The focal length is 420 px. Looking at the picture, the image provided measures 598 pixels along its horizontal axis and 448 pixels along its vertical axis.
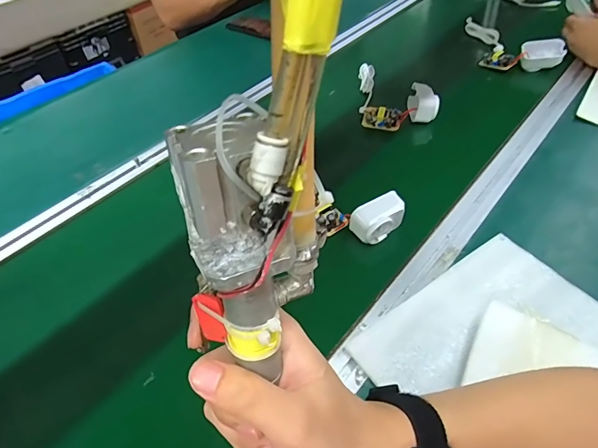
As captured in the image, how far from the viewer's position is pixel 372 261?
55.0 cm

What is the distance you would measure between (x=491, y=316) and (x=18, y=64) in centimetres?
255.0

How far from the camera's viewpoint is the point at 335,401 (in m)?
0.225

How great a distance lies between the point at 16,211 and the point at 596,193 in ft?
3.121

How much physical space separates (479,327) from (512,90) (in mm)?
633

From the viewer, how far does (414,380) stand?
38.9 centimetres

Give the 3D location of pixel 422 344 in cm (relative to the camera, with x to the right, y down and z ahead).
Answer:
(12.2, 11.9, 41.4)

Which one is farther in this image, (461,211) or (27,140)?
(27,140)

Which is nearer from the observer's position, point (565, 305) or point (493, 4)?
point (565, 305)

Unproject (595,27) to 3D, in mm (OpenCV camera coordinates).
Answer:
(546, -363, 770)

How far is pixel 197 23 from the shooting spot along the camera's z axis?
115.9 cm

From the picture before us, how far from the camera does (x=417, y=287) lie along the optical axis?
1.569ft

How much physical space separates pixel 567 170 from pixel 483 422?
0.452 meters

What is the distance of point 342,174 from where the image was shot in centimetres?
78.9

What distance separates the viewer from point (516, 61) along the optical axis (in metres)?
0.814

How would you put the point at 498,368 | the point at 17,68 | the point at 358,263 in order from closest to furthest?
the point at 498,368 < the point at 358,263 < the point at 17,68

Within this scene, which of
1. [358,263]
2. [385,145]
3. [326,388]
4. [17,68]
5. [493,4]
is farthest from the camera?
[17,68]

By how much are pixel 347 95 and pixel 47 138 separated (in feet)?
1.885

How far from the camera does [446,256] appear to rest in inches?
19.86

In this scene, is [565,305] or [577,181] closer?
[565,305]

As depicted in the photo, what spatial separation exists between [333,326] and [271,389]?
339mm

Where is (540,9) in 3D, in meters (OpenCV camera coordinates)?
(0.598, -0.531, 1.035)

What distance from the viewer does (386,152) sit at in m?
0.744
